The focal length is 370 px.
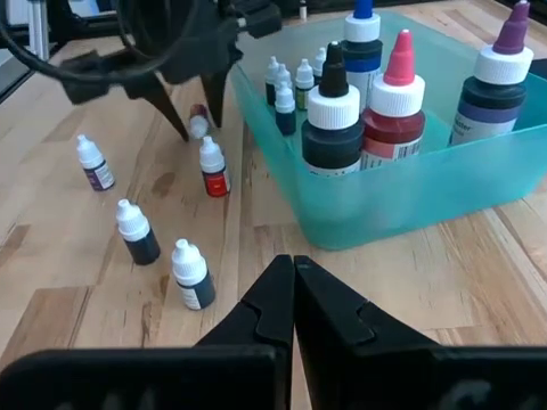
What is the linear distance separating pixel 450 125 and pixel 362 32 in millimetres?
116

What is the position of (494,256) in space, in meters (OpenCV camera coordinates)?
(0.134, 0.032, 0.229)

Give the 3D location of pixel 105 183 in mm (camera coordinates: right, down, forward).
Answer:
(-141, -18, 306)

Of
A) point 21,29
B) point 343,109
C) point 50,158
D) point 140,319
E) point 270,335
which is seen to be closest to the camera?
point 270,335

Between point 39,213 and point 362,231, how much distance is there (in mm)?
252

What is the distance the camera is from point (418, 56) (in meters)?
0.34

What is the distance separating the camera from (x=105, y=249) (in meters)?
0.26

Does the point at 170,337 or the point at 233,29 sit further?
the point at 233,29

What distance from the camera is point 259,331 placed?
62 millimetres

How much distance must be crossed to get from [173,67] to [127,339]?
0.17 metres

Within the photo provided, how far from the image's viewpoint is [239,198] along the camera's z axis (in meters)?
0.29

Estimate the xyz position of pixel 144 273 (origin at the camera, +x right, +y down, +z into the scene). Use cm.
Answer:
(-8.4, 4.5, 23.9)

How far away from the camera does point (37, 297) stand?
230 millimetres

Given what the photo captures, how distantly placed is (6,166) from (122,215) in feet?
0.71

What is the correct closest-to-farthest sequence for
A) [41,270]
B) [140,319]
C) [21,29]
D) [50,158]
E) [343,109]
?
[343,109]
[140,319]
[41,270]
[50,158]
[21,29]

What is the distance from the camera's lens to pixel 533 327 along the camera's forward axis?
7.62 inches

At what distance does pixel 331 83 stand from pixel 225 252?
0.13m

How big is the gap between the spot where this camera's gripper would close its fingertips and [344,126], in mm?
106

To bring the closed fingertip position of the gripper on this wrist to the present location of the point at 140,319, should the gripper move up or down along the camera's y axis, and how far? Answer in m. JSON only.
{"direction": "down", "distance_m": 0.048}

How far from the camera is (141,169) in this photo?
32.8 cm

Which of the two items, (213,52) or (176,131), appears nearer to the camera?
(213,52)

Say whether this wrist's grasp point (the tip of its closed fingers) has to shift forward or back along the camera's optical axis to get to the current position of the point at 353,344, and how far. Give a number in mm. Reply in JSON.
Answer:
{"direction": "back", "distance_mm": 51}

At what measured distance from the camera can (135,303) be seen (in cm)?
22.2

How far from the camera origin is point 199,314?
8.39 inches

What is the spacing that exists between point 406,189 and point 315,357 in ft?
0.51

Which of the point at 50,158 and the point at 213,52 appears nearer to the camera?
the point at 213,52

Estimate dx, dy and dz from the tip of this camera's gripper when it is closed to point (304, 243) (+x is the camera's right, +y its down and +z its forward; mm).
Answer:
(14, 6, 138)
